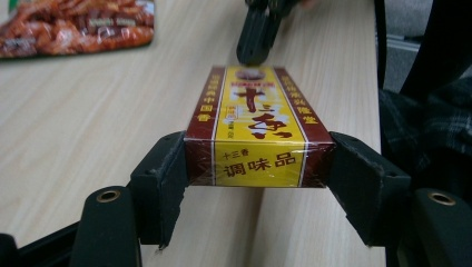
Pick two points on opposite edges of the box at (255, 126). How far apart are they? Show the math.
True size: about 5.3 cm
Edge pixels: (190, 125), (324, 128)
Size in pixels = sqrt((324 - 190)^2 + (128 - 125)^2) = 134 px
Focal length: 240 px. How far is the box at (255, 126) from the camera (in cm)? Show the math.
Distance from the camera = focal length * true size / size in pixels = 240 * 5.3 / 134 = 9.5 cm
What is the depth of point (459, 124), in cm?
22.1
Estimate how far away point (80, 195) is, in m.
0.16
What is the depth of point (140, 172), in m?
0.07
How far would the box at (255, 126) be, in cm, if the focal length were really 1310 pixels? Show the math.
Distance from the camera = focal length * true size / size in pixels = 1310 * 5.3 / 134 = 51.8 cm
